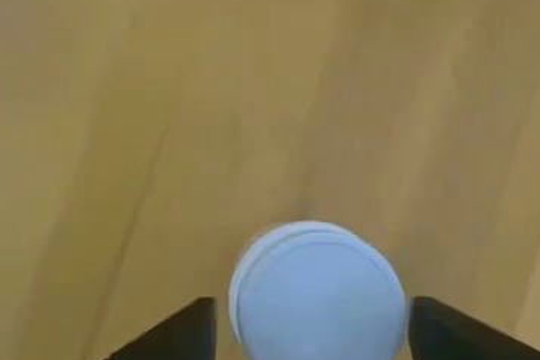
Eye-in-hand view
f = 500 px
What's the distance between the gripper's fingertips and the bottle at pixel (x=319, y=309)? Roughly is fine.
Approximately 1cm.
